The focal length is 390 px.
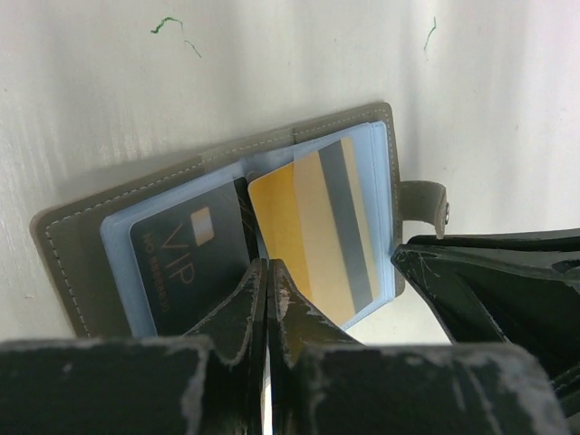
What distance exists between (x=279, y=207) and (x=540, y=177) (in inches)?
9.19

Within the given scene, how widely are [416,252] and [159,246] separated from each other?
0.368ft

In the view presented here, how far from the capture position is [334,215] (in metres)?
0.170

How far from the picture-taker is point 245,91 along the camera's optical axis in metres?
0.147

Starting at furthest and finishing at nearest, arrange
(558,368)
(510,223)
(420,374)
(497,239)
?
(510,223)
(497,239)
(558,368)
(420,374)

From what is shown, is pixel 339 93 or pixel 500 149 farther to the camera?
pixel 500 149

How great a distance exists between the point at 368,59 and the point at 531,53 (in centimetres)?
14.3

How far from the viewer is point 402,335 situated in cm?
23.4

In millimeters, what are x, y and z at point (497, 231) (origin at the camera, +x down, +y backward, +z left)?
(10, -271, -141)

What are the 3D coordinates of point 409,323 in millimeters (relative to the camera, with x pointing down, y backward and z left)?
(63, -235, -70)

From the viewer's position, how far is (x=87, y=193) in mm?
123

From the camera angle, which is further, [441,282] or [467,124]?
[467,124]

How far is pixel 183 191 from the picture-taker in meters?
0.129

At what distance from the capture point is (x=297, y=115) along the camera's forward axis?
0.534 ft

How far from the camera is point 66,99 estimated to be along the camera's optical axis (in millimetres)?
115

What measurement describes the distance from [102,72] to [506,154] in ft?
0.794

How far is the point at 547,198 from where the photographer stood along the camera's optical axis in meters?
0.304

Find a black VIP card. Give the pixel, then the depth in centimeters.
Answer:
[178,258], 12.8 centimeters
